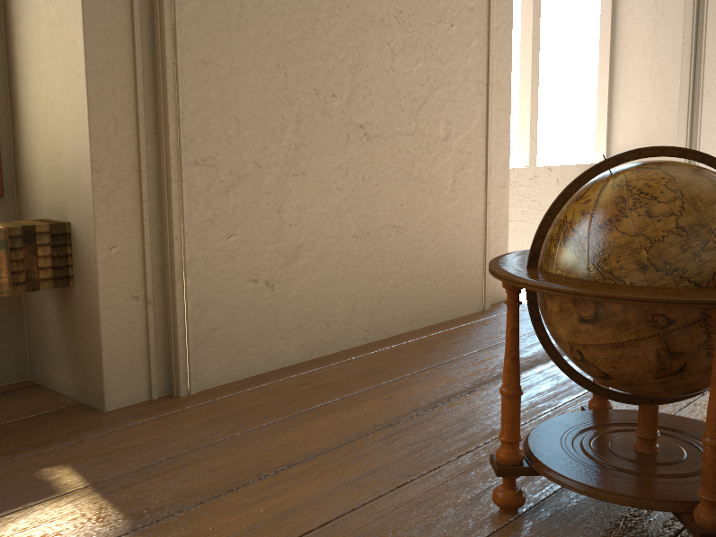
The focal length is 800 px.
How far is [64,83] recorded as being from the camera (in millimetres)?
4267

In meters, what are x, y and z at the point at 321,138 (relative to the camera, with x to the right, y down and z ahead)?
(-0.24, -0.86, 5.24)

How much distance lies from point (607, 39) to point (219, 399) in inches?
309

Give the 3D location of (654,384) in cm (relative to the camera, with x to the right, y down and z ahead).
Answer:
(106, 42, 283)

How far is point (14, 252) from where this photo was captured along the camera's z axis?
4198 millimetres

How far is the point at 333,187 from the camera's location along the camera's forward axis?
5376 mm

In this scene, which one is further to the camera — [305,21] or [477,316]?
[477,316]

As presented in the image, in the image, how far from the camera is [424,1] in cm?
586

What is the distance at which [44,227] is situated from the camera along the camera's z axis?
4296 mm

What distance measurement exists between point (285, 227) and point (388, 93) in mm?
1337

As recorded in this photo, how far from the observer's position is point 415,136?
5949 millimetres

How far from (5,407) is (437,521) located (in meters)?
2.66

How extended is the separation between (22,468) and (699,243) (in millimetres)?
3015

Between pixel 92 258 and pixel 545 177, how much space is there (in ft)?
20.7

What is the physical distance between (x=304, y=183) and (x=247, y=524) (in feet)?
8.49

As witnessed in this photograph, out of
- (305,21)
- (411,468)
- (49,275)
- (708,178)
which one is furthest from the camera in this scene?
(305,21)

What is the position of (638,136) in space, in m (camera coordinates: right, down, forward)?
(3.61, -1.71, 10.17)

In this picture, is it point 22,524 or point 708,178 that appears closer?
point 708,178

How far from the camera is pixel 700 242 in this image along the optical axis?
104 inches

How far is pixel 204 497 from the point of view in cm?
334

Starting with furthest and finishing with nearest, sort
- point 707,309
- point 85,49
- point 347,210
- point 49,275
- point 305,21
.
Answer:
1. point 347,210
2. point 305,21
3. point 49,275
4. point 85,49
5. point 707,309

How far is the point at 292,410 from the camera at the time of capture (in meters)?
4.38

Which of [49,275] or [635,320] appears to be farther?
[49,275]
